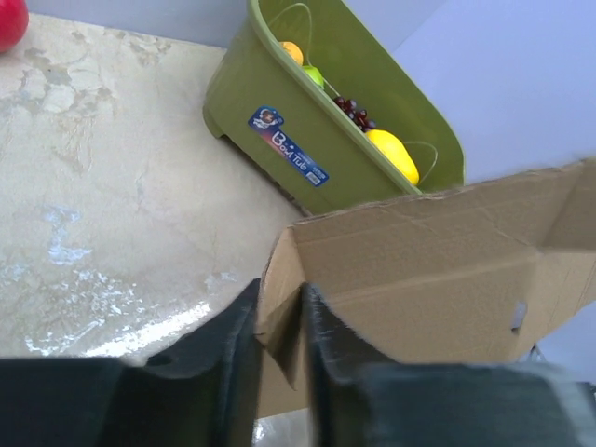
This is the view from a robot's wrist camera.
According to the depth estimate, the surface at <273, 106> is 16 inches from the camera.
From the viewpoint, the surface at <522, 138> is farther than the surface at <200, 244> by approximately 14 inches.
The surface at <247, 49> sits 16 inches from the camera.
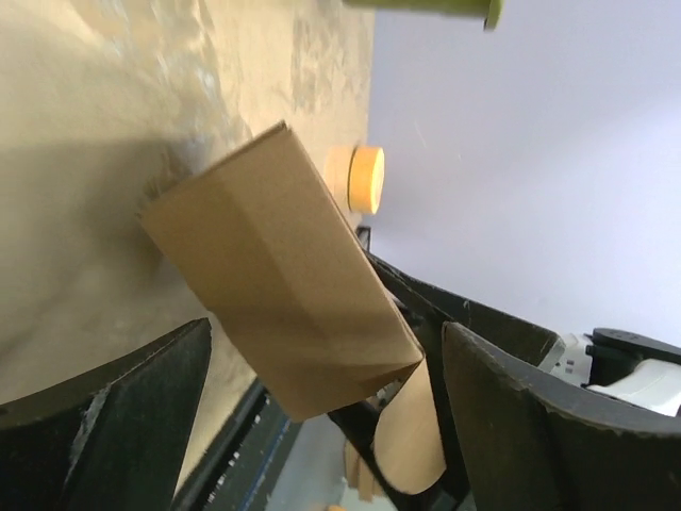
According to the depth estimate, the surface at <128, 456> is 4 inches from the camera.
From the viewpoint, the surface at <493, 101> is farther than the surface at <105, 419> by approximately 25 inches.
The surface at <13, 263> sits 5 inches from the camera.
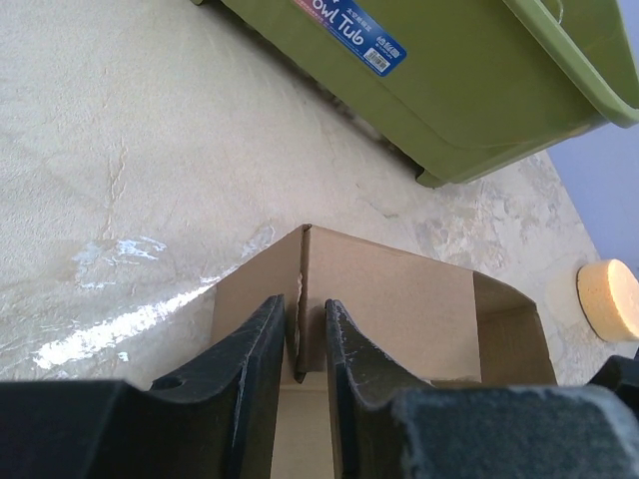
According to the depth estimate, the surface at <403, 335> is 7 inches from the camera.
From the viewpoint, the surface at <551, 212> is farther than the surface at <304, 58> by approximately 10 inches.
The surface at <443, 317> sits 7 inches from the camera.
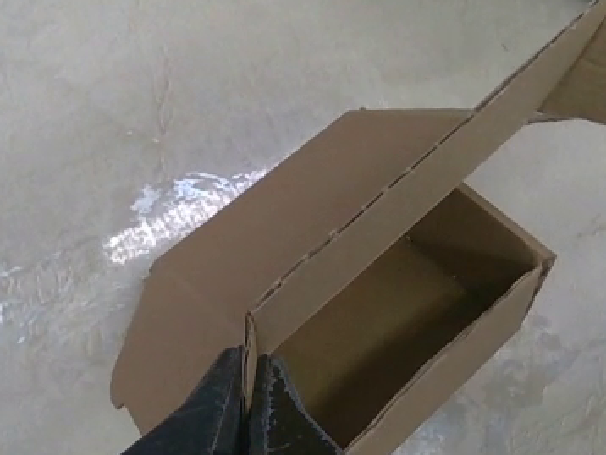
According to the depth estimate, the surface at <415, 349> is 12 inches from the camera.
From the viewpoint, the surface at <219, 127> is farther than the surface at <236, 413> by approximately 8 inches.
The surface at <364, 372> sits 12 inches from the camera.
